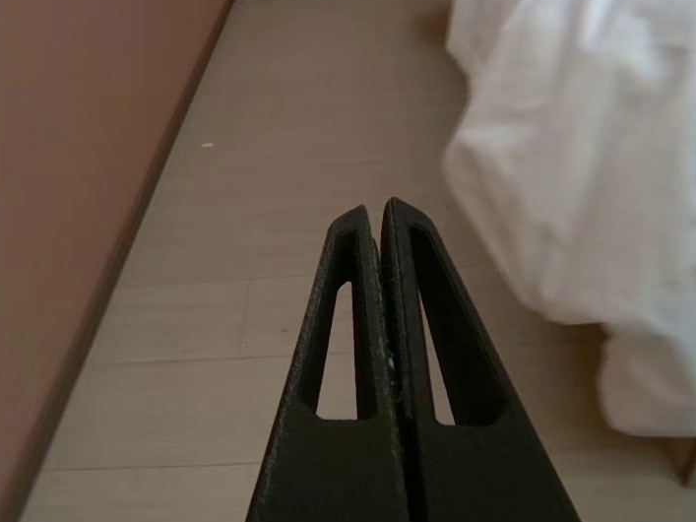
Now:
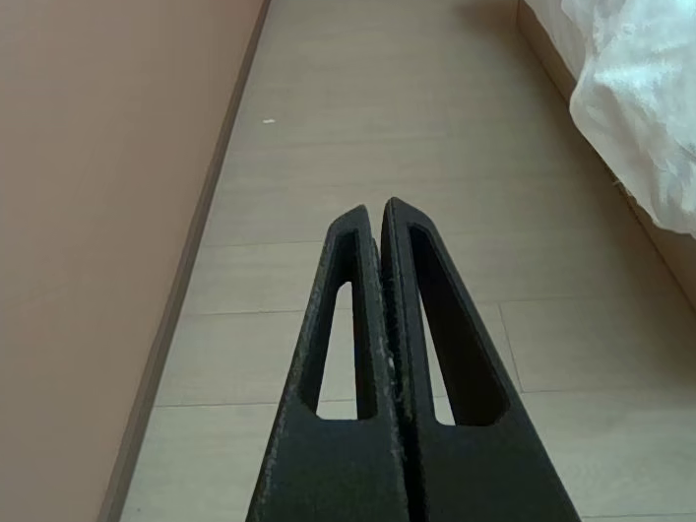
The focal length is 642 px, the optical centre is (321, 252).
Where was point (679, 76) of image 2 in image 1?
[536, 142]
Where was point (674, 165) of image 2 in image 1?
[533, 244]
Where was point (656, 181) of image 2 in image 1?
[518, 259]
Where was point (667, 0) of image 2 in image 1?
[529, 52]
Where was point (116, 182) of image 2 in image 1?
out of view
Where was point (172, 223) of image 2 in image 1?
[79, 266]
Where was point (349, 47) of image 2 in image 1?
[303, 63]
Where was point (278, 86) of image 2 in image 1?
[224, 106]
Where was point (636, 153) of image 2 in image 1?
[500, 224]
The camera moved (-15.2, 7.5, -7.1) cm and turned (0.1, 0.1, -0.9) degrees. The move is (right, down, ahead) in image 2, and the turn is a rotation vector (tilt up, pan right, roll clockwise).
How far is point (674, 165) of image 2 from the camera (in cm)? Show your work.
In image 1: (533, 244)
Lens distortion: small
With the camera's turn undone = (533, 244) rotated by (-0.1, -0.1, 0.9) degrees = (532, 248)
Shift in x = 532 − 674 = -142 px
Pixels from centre = 532 − 321 = 211 px
Depth = (focal length × move right − pixels from centre × move ahead) / shift = (642 × (-15.2) − 211 × (-7.1)) / (-142) = (-9758.4 − (-1498.1)) / (-142) = -8260.3 / (-142) = 58.2 cm
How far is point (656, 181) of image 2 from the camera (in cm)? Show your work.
In image 1: (518, 259)
Lens distortion: small
With the camera's turn undone = (518, 259) rotated by (-0.1, -0.1, 0.9) degrees = (517, 263)
Shift in x = 517 − 656 = -139 px
Pixels from centre = 517 − 321 = 196 px
Depth = (focal length × move right − pixels from centre × move ahead) / shift = (642 × (-15.2) − 196 × (-7.1)) / (-139) = (-9758.4 − (-1391.6)) / (-139) = -8366.8 / (-139) = 60.2 cm
